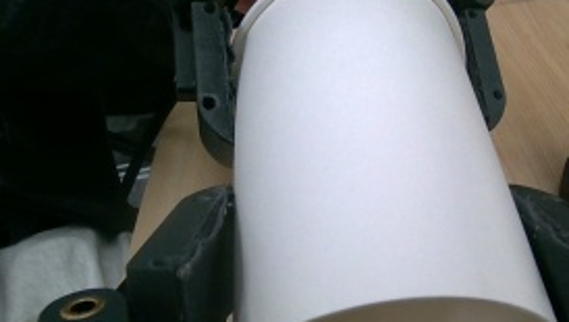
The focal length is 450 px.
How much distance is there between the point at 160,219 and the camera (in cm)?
31.8

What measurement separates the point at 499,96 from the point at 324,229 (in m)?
0.093

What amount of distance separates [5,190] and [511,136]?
338mm

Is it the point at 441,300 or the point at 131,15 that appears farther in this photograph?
the point at 131,15

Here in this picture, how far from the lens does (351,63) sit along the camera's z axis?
0.087 m

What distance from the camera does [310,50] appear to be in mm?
92

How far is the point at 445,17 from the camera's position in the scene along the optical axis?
115mm

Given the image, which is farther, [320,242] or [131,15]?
[131,15]

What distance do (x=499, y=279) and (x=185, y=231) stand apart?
50mm

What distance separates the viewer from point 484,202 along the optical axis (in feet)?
0.235

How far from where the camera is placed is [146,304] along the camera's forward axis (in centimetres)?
6.7

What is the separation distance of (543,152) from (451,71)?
0.744ft

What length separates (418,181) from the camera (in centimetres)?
7.0

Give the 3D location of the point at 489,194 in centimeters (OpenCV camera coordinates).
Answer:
(3.5, 0.6, 7.3)

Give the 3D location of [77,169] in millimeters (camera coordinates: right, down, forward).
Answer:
(-161, 7, 372)

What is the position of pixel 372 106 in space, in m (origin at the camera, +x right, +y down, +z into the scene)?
(0.016, -0.009, 0.080)

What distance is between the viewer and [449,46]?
9.9 centimetres

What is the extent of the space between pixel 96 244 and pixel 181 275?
0.991 ft

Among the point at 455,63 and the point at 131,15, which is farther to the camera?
the point at 131,15

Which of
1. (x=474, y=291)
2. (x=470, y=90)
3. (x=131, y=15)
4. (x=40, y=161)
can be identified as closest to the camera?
(x=474, y=291)

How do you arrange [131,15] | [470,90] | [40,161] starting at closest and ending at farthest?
[470,90] → [131,15] → [40,161]

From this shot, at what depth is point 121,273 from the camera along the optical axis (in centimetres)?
32.8

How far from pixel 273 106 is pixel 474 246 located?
0.046 meters
